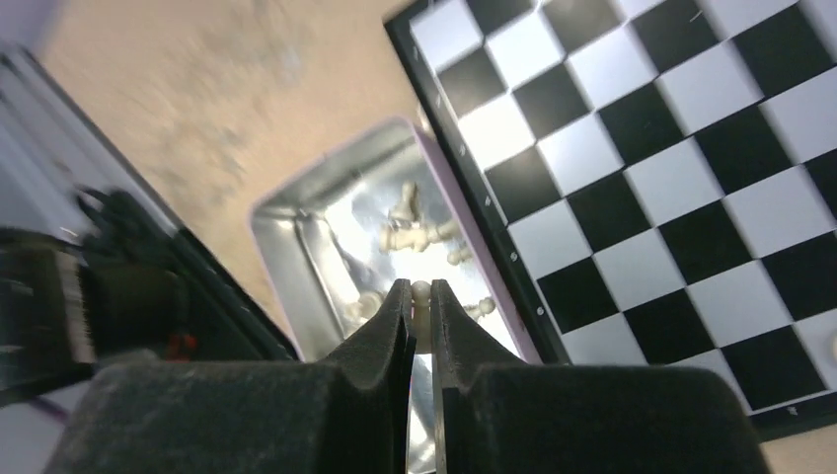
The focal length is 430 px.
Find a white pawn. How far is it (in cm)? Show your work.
Location: (402, 212)
Edges: (401, 220), (404, 183)
Size in pixels = sqrt((404 - 401)**2 + (220 - 183)**2) = 37 px
Actual size ~ 2.2 cm
Depth = focal length * actual size / size in pixels = 430 * 2.2 / 37 = 25.6 cm
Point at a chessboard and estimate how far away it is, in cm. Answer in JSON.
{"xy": [632, 116], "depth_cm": 20.8}
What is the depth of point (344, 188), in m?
0.28
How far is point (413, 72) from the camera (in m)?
0.24
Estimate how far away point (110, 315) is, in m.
0.26
